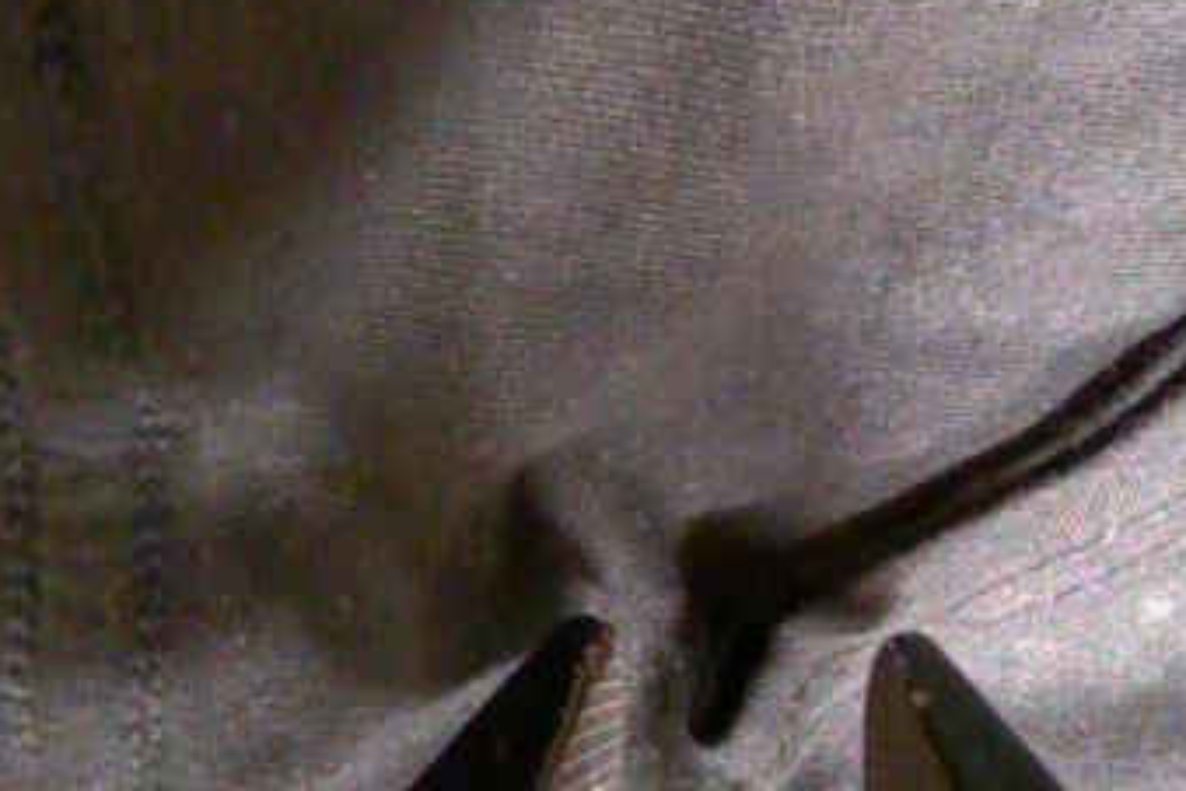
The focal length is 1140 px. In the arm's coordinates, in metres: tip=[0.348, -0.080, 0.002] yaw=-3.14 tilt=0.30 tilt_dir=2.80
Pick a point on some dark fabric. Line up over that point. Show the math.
Dark fabric: pixel (474, 113)
Spot straight below the gripper: (736, 659)
Gap right in the image ≈ -0.016 m
Gap up in the image ≈ 0.050 m
Image right, in the arm's axes = (cos(yaw), sin(yaw)) = (cos(-3.14), sin(-3.14)) = (-1.000, -0.002)
Image up, in the arm's axes = (-sin(yaw), cos(yaw)) = (0.002, -1.000)
Move = gap right × image right + gap up × image up = -0.016 × (-1.000, -0.002) + 0.050 × (0.002, -1.000) = (0.016, -0.050) m
Goal = tip + move = (0.348, -0.080) + (0.016, -0.050) = (0.364, -0.130) m
Length of the move = √(0.016² + (-0.050)²) = 0.052 m
Lined up already (within 0.02 m)? 0.052 ≥ 0.02, so no
